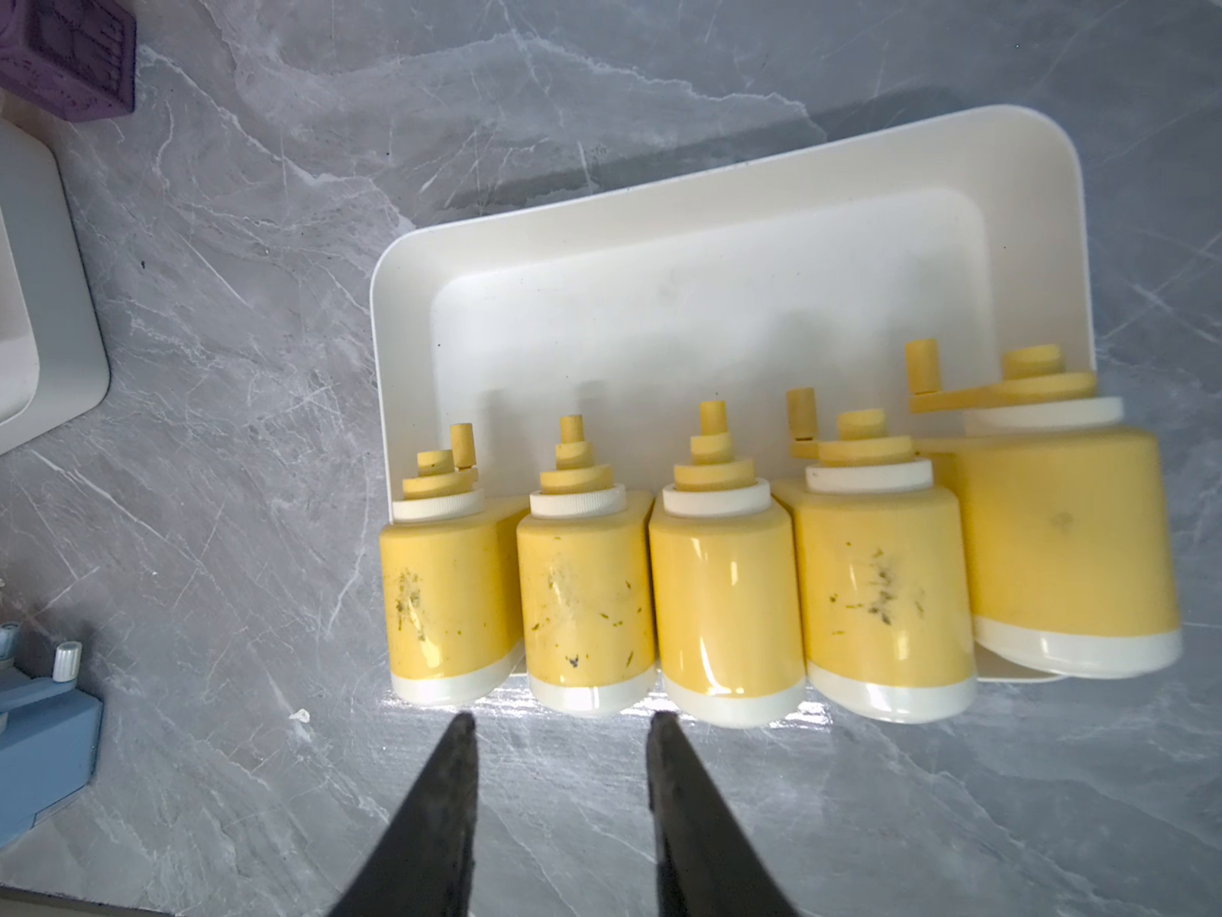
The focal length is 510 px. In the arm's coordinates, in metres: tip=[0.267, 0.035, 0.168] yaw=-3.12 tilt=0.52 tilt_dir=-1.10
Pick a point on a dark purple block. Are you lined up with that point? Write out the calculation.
Dark purple block: at (53, 49)
Going straight down, the gripper lands at: (621, 615)
Offset right in the picture ≈ -0.322 m
Offset up in the picture ≈ 0.252 m
Picture right, in the arm's axes = (cos(yaw), sin(yaw)) = (cos(-3.12), sin(-3.12)) = (-1.000, -0.022)
Picture up, in the arm's axes = (-sin(yaw), cos(yaw)) = (0.022, -1.000)
Move = offset right · picture right + offset up · picture up = -0.322 · (-1.000, -0.022) + 0.252 · (0.022, -1.000) = (0.328, -0.245) m
Goal = tip + move = (0.267, 0.035) + (0.328, -0.245) = (0.595, -0.210) m
Distance to move = √(0.328² + (-0.245)²) = 0.409 m
Lined up (within 0.02 m)? 0.409 ≥ 0.02, so no
